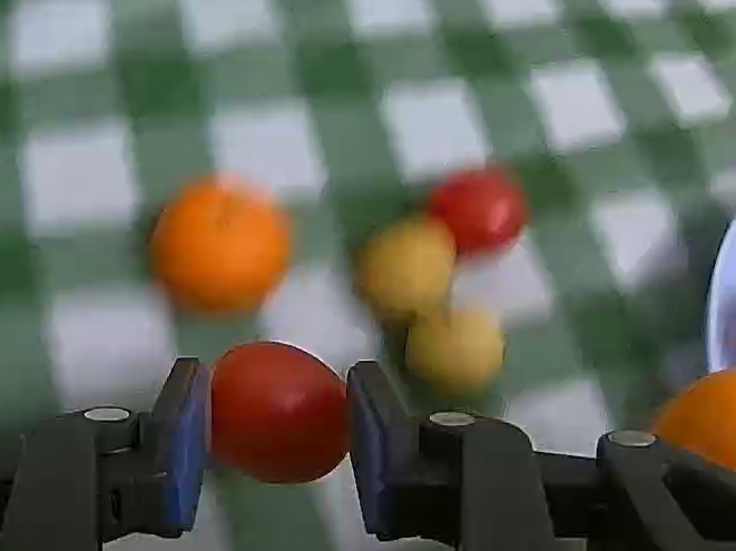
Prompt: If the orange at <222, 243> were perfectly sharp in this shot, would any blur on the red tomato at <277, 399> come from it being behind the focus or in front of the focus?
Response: In front of the focus.

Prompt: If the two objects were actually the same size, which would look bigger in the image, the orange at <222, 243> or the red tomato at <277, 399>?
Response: The red tomato.

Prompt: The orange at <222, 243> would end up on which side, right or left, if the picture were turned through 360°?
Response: Left.

